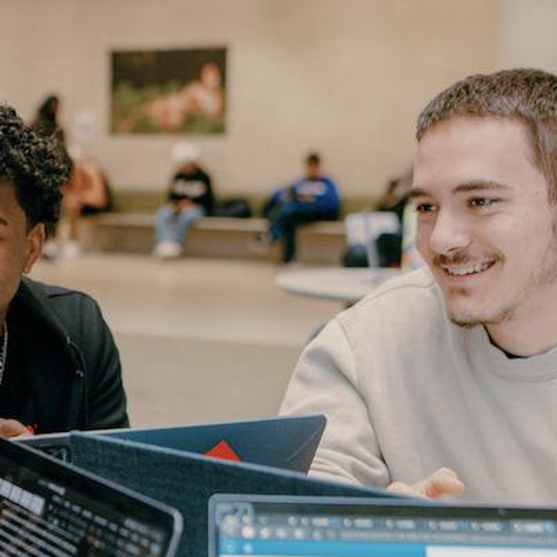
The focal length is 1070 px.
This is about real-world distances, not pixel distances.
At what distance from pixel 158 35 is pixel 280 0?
156cm

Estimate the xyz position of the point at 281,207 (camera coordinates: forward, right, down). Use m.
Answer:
(11.48, 0.03, -0.76)

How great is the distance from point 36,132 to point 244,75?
432 inches

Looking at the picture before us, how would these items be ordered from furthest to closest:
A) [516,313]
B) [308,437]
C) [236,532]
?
[516,313] → [308,437] → [236,532]

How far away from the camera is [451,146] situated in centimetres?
145

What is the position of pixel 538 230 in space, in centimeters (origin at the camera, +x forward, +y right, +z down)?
(144, 34, -6)

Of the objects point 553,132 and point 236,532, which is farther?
point 553,132

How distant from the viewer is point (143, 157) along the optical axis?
1292 centimetres

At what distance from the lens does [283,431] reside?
1.16m

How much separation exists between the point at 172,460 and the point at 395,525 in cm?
27

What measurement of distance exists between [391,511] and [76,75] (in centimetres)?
1281

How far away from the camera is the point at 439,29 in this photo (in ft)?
37.6

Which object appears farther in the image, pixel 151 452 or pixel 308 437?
pixel 308 437

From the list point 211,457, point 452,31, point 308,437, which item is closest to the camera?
point 211,457

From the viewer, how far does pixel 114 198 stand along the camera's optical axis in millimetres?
13059

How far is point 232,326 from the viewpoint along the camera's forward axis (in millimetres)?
7439

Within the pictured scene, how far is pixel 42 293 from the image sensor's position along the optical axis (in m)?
1.81

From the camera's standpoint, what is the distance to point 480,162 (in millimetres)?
1434

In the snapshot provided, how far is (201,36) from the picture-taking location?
40.9 ft

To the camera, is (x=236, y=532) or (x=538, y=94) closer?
(x=236, y=532)

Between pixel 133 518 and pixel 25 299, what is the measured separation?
960 mm

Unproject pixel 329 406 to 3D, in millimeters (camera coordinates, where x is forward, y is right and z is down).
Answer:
(1535, 72, 183)

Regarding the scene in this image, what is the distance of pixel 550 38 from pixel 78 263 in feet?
18.5
